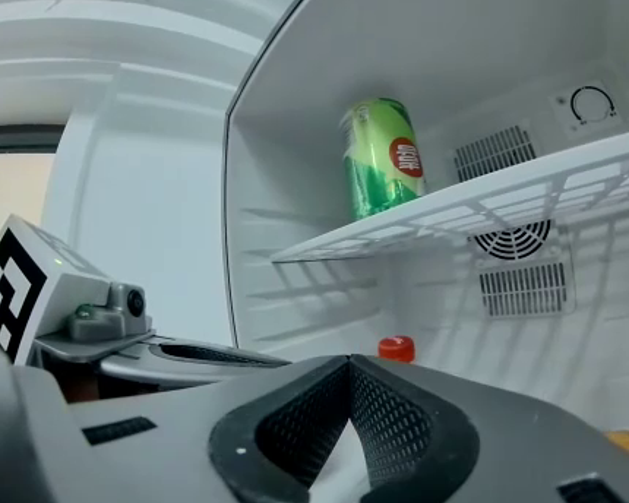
quick check: the spot at pixel x=337, y=106 or the spot at pixel x=195, y=138 closer to cam? Tell me briefly. -> The spot at pixel x=337, y=106 is closest.
What distance is the spot at pixel x=382, y=60 from the camera at? Tell me briefly. -> 144 mm.
Along the viewing direction, how far away is the spot at pixel x=423, y=88? Tell me briefly. -> Its depth is about 168 mm.
the camera and the spot at pixel x=502, y=82 more than 100 mm apart? (yes/no) -> yes
What's the distance between the spot at pixel x=220, y=356 and the spot at pixel x=345, y=299? Tell me briefly. -> That's roughly 154 mm.
Distance, the spot at pixel x=195, y=138 to the spot at pixel x=423, y=88? Tell me briefly. -> Somewhere around 821 mm.
How far does the spot at pixel x=502, y=82 sit from the spot at pixel x=337, y=106? Tell me briefly. -> That's roughly 173 mm.
Is the spot at pixel x=345, y=299 farther from the camera than the spot at pixel x=220, y=356, or is it the other way around? Tell me briefly. -> The more distant is the spot at pixel x=345, y=299.
